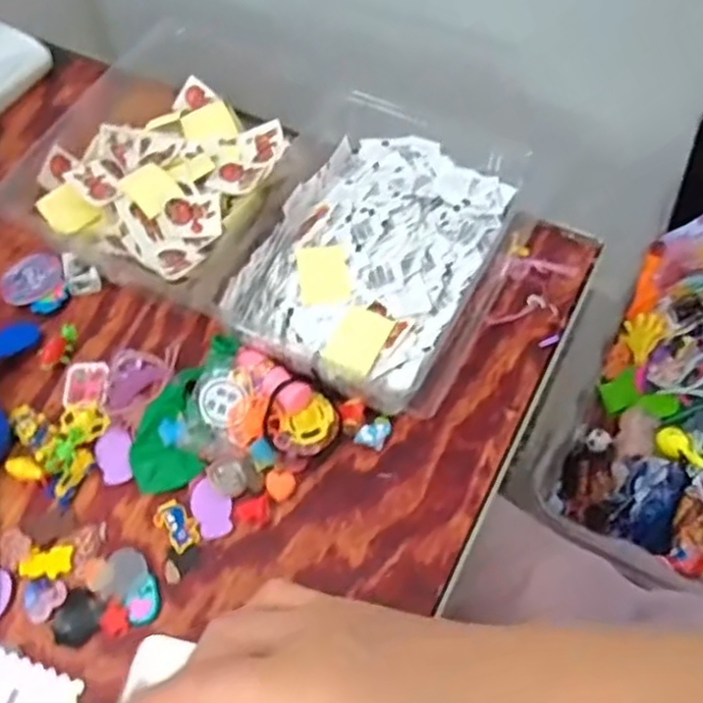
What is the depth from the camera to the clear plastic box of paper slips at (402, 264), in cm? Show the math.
Opposite edges: (453, 127), (324, 382)
Physical size across the line of sight ~ 19.1 cm
Size in pixels = sqrt((453 - 324)**2 + (382 - 127)**2) = 286 px
Focal length ~ 730 px
Depth = focal length * physical size / size in pixels = 730 * 19.1 / 286 = 48.8 cm
